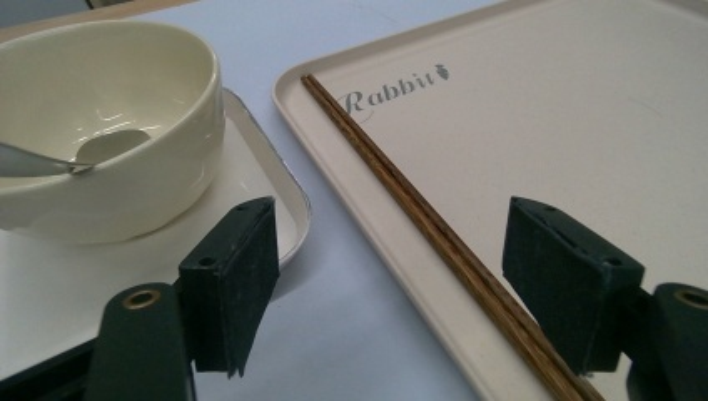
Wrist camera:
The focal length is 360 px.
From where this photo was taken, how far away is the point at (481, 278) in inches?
6.4
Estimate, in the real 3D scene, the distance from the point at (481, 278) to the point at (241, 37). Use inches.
10.9
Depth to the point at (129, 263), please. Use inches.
6.8
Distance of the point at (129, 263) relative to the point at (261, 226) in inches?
4.9
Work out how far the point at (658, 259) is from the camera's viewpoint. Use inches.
6.7
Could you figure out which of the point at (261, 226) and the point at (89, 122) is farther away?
point at (89, 122)
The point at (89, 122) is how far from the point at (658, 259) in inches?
11.9
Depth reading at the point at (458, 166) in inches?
8.2
